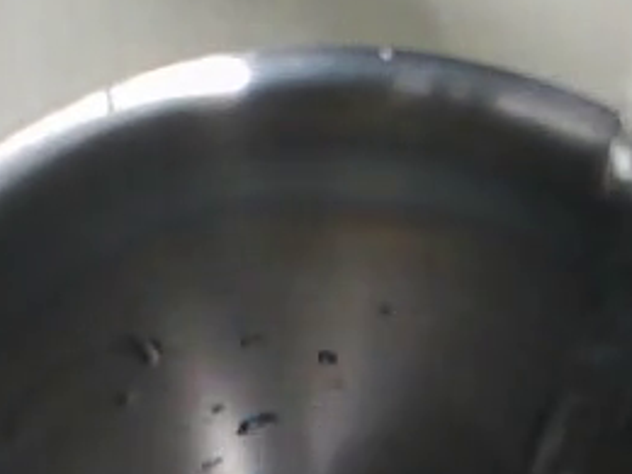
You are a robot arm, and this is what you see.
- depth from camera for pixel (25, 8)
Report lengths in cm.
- Close to 25.3 centimeters.
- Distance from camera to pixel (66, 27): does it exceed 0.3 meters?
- No
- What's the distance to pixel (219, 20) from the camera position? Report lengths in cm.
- Approximately 25.7 centimeters.
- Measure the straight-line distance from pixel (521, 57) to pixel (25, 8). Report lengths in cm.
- Straight line: 10.7 centimeters.
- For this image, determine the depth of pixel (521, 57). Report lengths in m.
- I'd estimate 0.257 meters.
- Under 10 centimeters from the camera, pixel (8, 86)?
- No
